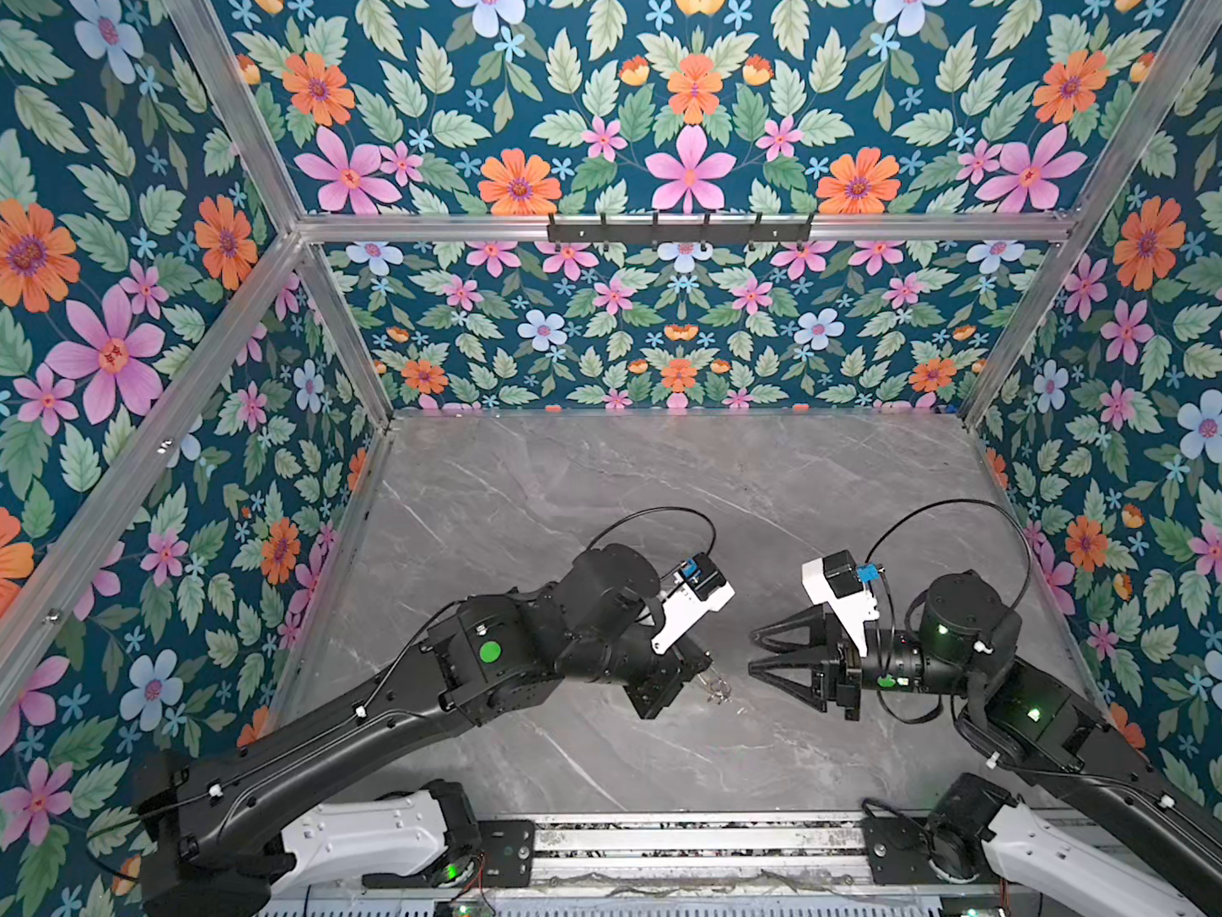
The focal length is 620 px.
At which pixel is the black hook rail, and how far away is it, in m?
(706, 232), 0.933 m
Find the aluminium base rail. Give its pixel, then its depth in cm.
(796, 849), 76.8 cm
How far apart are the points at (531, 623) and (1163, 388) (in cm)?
86.9
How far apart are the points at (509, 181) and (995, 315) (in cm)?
85.5
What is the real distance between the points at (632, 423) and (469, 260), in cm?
42.1
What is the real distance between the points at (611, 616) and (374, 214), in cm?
79.4
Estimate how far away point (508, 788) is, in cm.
81.0
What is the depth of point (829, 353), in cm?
115.9
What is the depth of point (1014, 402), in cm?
114.1
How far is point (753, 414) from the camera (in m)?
1.245
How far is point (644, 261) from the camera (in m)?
1.025
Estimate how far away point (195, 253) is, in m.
0.774
